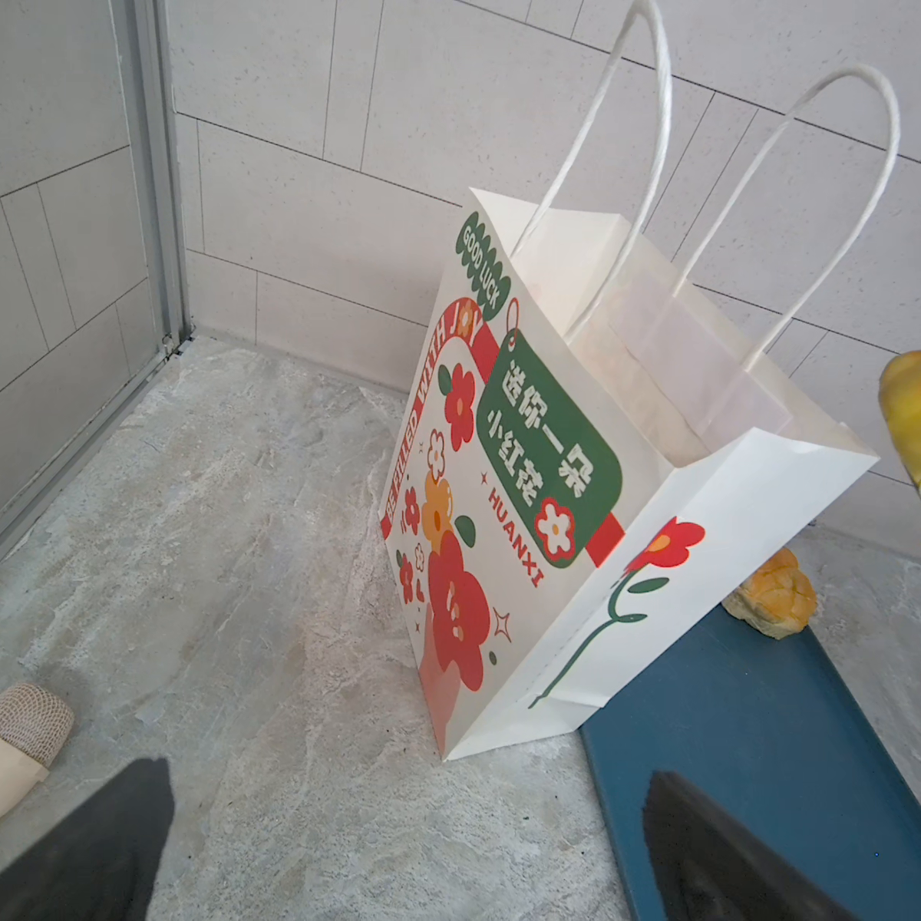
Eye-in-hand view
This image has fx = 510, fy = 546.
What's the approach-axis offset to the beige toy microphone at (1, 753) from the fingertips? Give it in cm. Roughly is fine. The beige toy microphone at (1, 753) lies ahead of the gripper tips, along the gripper axis, by 13 cm.
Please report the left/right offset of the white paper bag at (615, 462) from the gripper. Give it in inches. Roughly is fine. I need to move sideways to line up with the white paper bag at (615, 462), and the move is 3 in right.
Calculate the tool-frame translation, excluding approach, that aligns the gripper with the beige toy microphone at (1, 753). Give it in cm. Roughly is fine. The alignment correction needed for the beige toy microphone at (1, 753) in gripper coordinates is 22 cm left and 16 cm down.
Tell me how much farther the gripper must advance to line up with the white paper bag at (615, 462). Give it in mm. Only counting the approach direction, the white paper bag at (615, 462) is forward of the fingertip plane by 108 mm.
